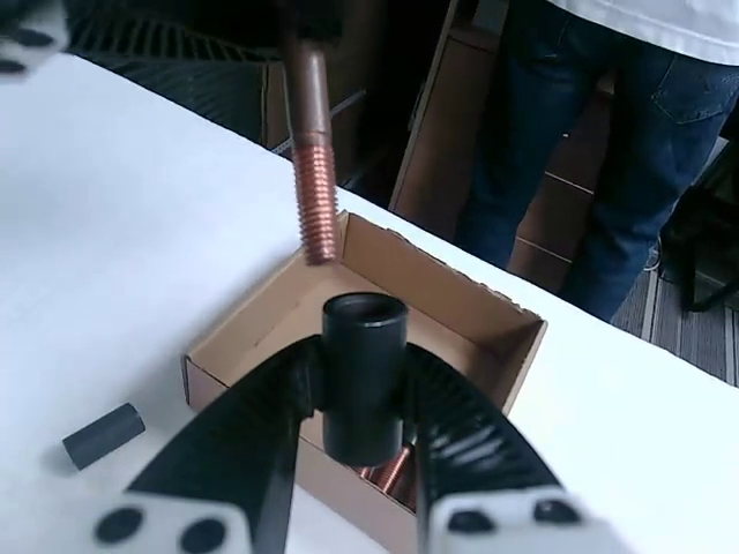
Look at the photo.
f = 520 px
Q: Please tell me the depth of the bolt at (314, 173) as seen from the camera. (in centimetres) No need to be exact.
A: 12 centimetres
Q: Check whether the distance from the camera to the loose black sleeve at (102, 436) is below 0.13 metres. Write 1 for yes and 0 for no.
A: 0
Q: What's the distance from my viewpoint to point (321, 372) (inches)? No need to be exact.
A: 5 inches
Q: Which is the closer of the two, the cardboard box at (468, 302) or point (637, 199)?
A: the cardboard box at (468, 302)
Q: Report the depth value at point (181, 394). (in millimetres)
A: 297 millimetres
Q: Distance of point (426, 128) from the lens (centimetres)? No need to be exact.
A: 126 centimetres
